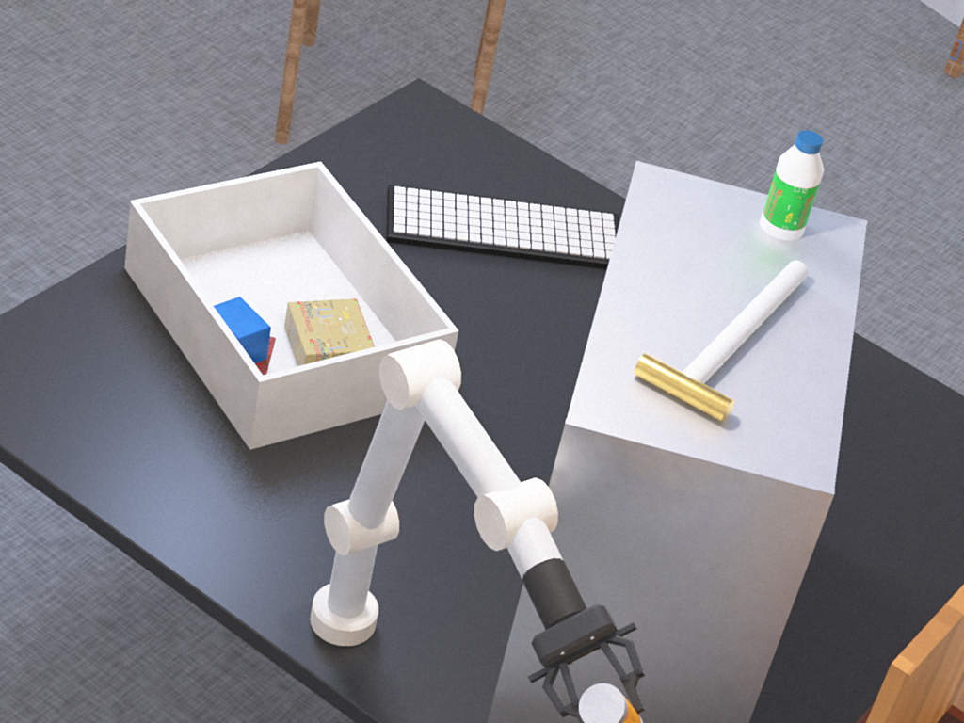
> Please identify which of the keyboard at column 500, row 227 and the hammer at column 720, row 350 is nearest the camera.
The hammer.
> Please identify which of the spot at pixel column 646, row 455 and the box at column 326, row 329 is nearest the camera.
The spot at pixel column 646, row 455.
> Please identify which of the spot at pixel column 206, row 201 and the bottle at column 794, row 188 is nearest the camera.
The bottle at column 794, row 188.
